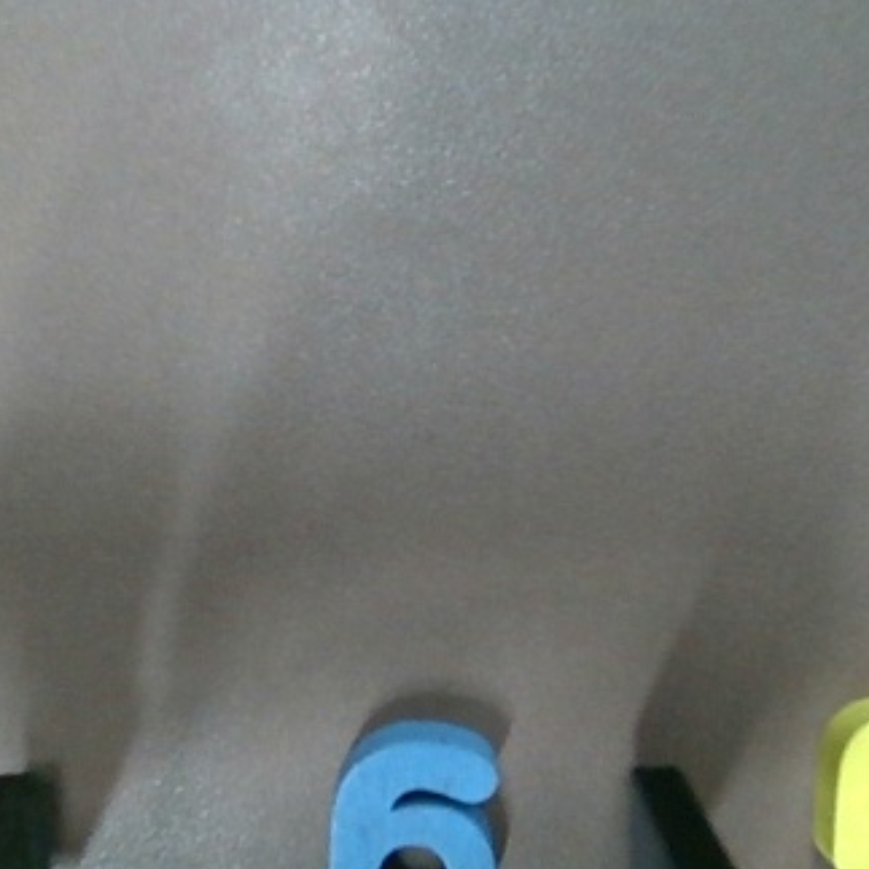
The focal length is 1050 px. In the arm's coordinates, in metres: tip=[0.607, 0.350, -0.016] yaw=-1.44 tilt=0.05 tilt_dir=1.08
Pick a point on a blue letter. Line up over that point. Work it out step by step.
Blue letter: at (415, 840)
Spot straight below the gripper: (340, 789)
Offset right in the picture ≈ 0.012 m
Offset up in the picture ≈ 0.002 m
Picture right, in the arm's axes = (cos(yaw), sin(yaw)) = (cos(-1.44), sin(-1.44)) = (0.130, -0.991)
Picture up, in the arm's axes = (-sin(yaw), cos(yaw)) = (0.991, 0.130)
Move = offset right · picture right + offset up · picture up = 0.012 · (0.130, -0.991) + 0.002 · (0.991, 0.130) = (0.004, -0.012) m
New position = tip + move = (0.607, 0.350) + (0.004, -0.012) = (0.611, 0.338) m
Length of the move = √(0.004² + (-0.012)²) = 0.013 m
Lined up before moving (within 0.02 m)? 0.013 < 0.02, so yes
